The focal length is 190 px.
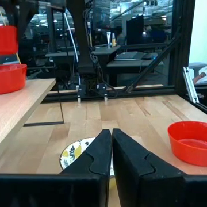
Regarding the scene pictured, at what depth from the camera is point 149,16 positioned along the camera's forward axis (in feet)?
9.281

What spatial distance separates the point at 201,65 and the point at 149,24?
1.493m

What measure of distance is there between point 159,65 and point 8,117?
0.710 meters

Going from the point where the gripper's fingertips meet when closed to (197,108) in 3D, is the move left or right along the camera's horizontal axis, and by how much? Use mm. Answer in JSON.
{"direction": "right", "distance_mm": 326}

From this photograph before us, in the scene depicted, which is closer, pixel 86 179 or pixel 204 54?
pixel 86 179

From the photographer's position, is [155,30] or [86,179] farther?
[155,30]

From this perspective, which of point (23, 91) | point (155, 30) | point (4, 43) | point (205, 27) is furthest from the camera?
point (155, 30)

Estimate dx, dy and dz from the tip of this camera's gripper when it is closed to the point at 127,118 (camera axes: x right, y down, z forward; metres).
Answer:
(0.071, 0.028, 0.480)

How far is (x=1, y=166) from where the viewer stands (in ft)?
1.263

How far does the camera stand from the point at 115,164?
0.290 feet

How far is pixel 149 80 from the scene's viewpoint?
33.65 inches

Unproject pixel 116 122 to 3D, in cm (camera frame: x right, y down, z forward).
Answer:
(4.0, 5.7, 57.1)

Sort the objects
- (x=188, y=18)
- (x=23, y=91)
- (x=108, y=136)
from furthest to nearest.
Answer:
1. (x=188, y=18)
2. (x=23, y=91)
3. (x=108, y=136)

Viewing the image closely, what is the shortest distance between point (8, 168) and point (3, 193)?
1.343 ft

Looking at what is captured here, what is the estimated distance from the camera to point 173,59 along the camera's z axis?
2.596 ft

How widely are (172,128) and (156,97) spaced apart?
35.5 centimetres

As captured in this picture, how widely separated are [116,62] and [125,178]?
1260mm

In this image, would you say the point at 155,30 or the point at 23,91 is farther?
the point at 155,30

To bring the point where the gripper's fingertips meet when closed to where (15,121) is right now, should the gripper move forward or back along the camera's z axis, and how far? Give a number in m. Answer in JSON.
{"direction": "forward", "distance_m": 0.130}

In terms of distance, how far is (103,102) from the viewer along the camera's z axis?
2.422 feet

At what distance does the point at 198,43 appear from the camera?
191.6cm

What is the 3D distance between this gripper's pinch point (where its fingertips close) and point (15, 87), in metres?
0.341

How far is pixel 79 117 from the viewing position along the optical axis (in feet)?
2.018

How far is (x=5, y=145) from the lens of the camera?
201 millimetres

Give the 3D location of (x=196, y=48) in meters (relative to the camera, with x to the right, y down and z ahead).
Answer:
(0.938, -0.562, 1.927)

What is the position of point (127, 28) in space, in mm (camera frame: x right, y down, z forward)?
(364, -1131, 2831)

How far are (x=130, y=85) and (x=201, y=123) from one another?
39.6 centimetres
